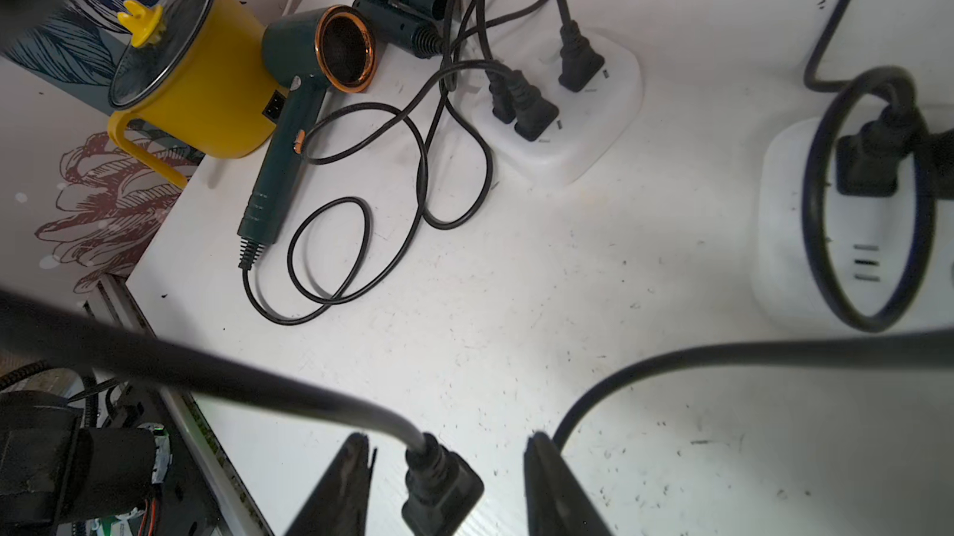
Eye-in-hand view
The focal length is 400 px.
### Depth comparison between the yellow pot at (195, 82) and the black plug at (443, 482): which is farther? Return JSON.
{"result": "yellow pot"}

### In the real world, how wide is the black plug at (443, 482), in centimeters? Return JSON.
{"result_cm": 1.9}

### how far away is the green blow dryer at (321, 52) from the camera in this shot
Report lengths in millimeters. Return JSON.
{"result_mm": 375}

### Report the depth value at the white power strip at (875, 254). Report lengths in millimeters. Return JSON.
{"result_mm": 166}

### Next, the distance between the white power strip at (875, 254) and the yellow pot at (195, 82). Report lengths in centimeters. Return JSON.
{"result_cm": 50.3}

